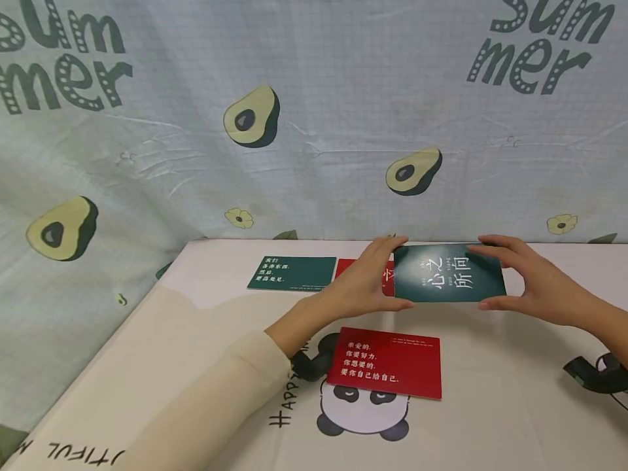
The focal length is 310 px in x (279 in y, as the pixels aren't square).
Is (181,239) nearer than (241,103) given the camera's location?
No

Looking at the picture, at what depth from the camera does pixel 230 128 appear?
507 mm

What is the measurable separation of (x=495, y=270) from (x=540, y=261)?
0.193 ft

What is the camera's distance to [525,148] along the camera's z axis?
45.3cm

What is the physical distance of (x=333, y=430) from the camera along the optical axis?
0.354 metres

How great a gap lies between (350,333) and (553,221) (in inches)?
17.10

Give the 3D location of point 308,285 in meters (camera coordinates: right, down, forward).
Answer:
(-0.008, 0.095, 0.545)

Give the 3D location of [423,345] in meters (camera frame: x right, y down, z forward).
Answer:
(0.152, 0.170, 0.418)

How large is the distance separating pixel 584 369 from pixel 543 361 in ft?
0.226

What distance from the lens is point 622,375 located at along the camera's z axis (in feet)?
0.921

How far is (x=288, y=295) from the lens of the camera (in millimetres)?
522

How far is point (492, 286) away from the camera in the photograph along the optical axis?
38.2cm

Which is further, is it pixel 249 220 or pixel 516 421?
pixel 249 220

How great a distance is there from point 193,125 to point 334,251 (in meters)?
0.326

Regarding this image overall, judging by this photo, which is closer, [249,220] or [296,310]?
[296,310]

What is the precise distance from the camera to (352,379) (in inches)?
15.52

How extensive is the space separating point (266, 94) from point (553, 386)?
58.1cm

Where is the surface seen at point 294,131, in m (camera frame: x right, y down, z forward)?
(-0.030, -0.182, 0.505)

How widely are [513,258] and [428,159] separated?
0.229 m

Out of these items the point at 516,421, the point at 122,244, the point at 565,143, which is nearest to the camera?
the point at 516,421

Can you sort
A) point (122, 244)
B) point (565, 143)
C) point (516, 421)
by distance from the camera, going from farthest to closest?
point (122, 244)
point (565, 143)
point (516, 421)

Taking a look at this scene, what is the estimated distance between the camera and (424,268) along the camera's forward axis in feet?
1.364

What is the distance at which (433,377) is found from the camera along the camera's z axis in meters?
0.380
